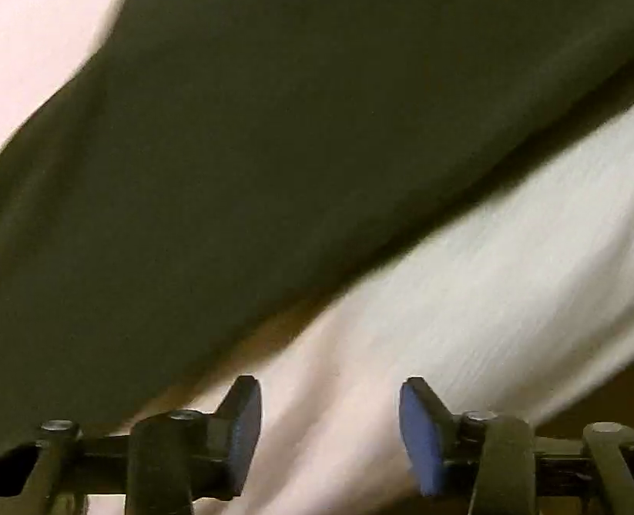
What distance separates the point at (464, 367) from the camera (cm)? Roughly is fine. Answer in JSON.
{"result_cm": 23}
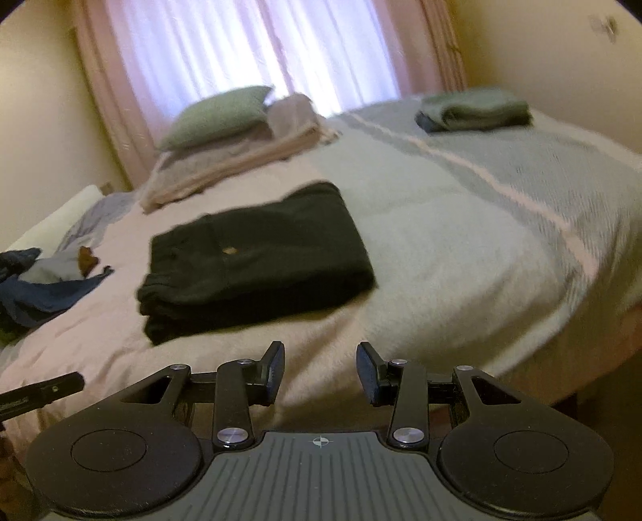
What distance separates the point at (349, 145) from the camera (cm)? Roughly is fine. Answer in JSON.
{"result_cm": 78}
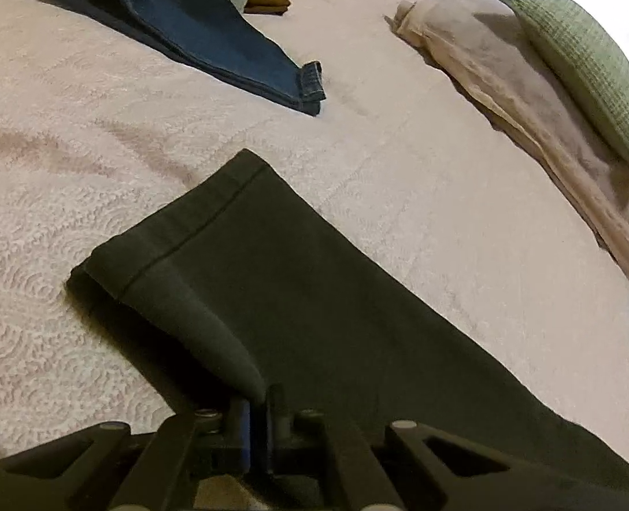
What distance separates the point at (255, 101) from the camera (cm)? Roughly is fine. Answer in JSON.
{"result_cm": 28}
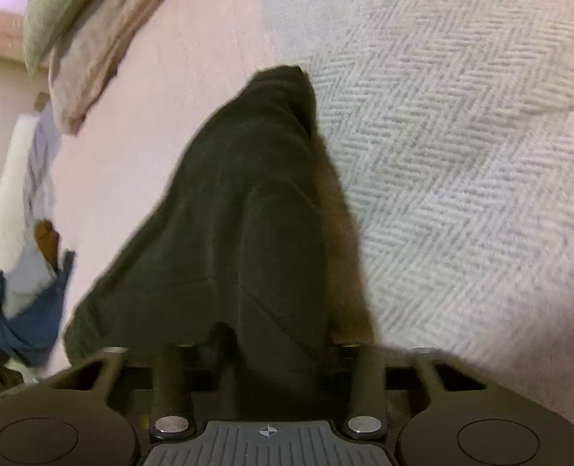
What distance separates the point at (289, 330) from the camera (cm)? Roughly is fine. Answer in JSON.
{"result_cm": 10}
